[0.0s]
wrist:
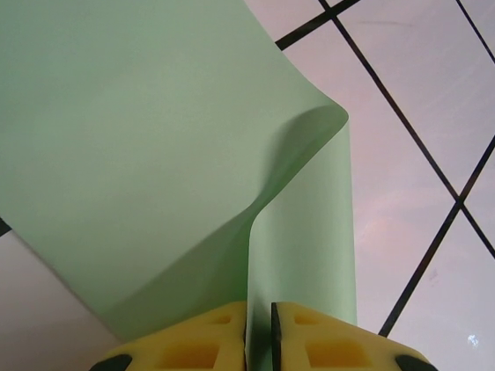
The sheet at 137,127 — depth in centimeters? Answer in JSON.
{"value_cm": 9.6}
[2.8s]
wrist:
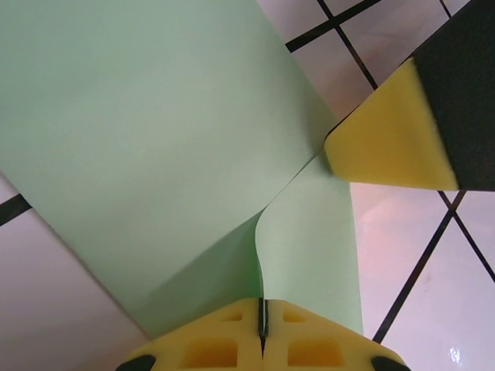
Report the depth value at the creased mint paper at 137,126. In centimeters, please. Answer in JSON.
{"value_cm": 9.4}
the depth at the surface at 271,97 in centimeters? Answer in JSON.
{"value_cm": 12.0}
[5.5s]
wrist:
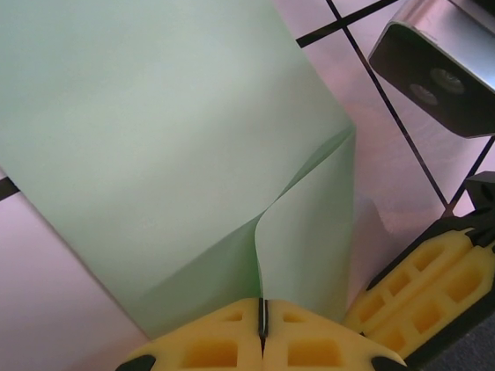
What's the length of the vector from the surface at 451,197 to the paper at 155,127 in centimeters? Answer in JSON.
{"value_cm": 14.5}
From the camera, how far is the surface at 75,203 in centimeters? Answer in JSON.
{"value_cm": 8.2}
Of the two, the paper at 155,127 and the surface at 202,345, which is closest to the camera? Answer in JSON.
{"value": "surface at 202,345"}
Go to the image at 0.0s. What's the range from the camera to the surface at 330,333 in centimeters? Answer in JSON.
{"value_cm": 7.1}
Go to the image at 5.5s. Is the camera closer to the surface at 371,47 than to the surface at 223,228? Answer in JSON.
{"value": false}
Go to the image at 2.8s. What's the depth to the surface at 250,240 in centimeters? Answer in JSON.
{"value_cm": 10.3}
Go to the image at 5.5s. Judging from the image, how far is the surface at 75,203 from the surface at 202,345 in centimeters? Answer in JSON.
{"value_cm": 4.3}
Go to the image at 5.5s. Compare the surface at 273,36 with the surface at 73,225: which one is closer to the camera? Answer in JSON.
{"value": "surface at 73,225"}
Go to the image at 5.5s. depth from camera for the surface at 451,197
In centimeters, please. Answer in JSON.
{"value_cm": 16.6}
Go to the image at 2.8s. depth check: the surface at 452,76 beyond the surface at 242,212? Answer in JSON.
{"value": false}
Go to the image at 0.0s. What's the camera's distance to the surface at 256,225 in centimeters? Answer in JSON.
{"value_cm": 10.5}
